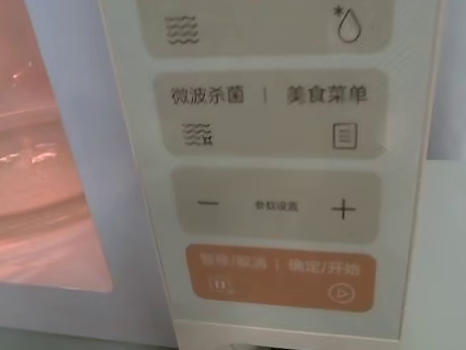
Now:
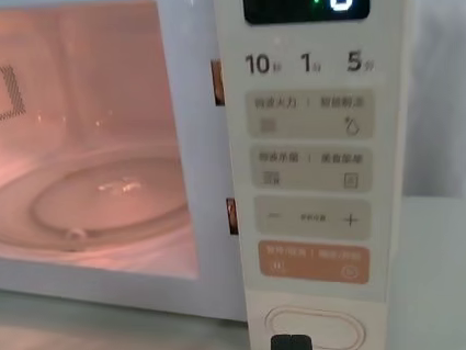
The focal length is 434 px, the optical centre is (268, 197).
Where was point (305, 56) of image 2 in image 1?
out of view
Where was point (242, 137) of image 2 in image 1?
[137, 58]
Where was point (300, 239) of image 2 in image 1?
[257, 242]
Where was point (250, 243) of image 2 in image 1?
[172, 248]
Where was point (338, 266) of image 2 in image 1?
[321, 284]
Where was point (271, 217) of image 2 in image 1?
[203, 206]
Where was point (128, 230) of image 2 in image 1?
[27, 218]
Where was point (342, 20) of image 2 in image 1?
out of view
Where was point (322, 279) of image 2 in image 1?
[296, 304]
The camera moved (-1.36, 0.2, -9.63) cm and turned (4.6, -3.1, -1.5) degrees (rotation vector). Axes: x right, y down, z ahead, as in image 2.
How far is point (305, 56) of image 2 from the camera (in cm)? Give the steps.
Match in image 1: out of view, so can't triangulate
Depth ≈ 18.5 cm
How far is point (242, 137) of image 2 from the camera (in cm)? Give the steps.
Match in image 1: (137, 58)
Lens distortion: small
With the camera's turn undone = (137, 58) rotated by (-4.6, 3.1, 1.5) degrees = (168, 94)
Parallax in x = 168 - 242 = -74 px
Pixels from centre = 168 - 268 = -100 px
Depth = (focal length * move right - pixels from centre * move ahead) / parallax = (434 * (-1.36) - (-100) * (-9.63)) / (-74) = (-590.24 - 963) / (-74) = -1553.24 / (-74) = 21.0 cm
